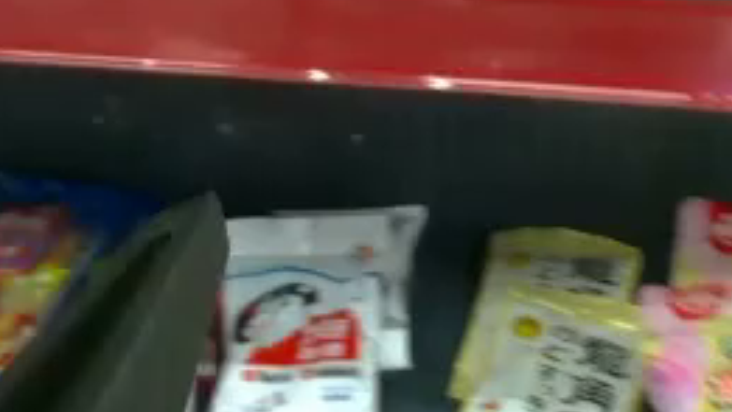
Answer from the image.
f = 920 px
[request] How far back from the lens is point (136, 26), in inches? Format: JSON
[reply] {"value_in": 16.2}
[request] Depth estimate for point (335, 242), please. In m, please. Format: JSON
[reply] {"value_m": 0.795}
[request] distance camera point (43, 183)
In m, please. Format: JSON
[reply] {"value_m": 0.931}
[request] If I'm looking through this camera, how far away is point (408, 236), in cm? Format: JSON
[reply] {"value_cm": 83.2}
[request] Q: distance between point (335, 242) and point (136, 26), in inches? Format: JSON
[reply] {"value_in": 16.0}
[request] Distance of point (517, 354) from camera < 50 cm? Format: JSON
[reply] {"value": false}
